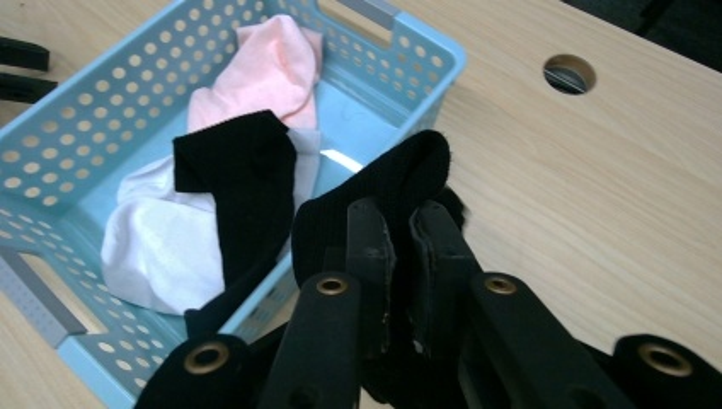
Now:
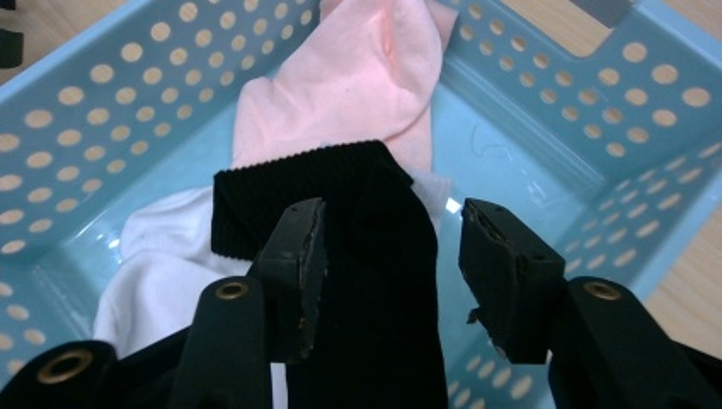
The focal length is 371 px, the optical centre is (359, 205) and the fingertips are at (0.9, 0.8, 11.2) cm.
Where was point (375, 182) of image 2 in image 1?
[263, 129]
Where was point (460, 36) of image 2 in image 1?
[330, 49]
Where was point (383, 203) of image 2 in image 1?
[267, 139]
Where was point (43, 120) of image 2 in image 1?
[70, 113]
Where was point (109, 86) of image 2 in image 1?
[107, 93]
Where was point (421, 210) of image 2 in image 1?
[288, 142]
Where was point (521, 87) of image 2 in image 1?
[369, 75]
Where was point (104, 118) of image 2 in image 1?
[104, 114]
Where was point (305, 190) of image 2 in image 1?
[226, 141]
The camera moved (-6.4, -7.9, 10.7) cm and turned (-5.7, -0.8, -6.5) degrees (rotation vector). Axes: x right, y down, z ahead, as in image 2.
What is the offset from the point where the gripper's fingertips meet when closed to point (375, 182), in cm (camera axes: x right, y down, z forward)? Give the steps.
Same point in image 1: (263, 129)
Lens distortion: small
Corrected for the turn = (263, 129) rotated by (5.7, 0.8, 6.5) degrees = (278, 80)
Parallax in y = 80 - 182 = -102 px
Pixels from centre = 80 - 205 = -125 px
Depth = (focal length * move down - pixels from centre * move ahead) / parallax = (371 * (-7.9) - (-125) * 10.7) / (-102) = (-2930.9 - (-1337.5)) / (-102) = -1593.4 / (-102) = 15.6 cm
Right of the camera = (x - centre x) * depth / focal length = (375 - 359) * 15.6 / 371 = 0.7 cm
Down from the camera = (y - centre y) * depth / focal length = (182 - 205) * 15.6 / 371 = -1.0 cm
Offset = (right, down, depth) - fingertips = (0.7, -1.0, 15.6) - (0.9, 0.8, 11.2) = (-0.2, -1.8, 4.4) cm
Between the fingers? no
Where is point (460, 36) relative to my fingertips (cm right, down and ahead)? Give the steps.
Same point in image 1: (330, 49)
Lens distortion: small
Corrected for the turn = (330, 49) rotated by (5.7, 0.8, 6.5) degrees = (355, 2)
Parallax in x = 355 - 460 = -105 px
Pixels from centre = 355 - 359 = -4 px
Depth = (focal length * move right - pixels from centre * move ahead) / parallax = (371 * (-6.4) - (-4) * 10.7) / (-105) = (-2374.4 - (-42.8)) / (-105) = -2331.6 / (-105) = 22.2 cm
Right of the camera = (x - centre x) * depth / focal length = (460 - 359) * 22.2 / 371 = 6.0 cm
Down from the camera = (y - centre y) * depth / focal length = (36 - 205) * 22.2 / 371 = -10.1 cm
Offset = (right, down, depth) - fingertips = (6.0, -10.1, 22.2) - (0.9, 0.8, 11.2) = (5.1, -10.9, 11.0) cm
Between the fingers? no
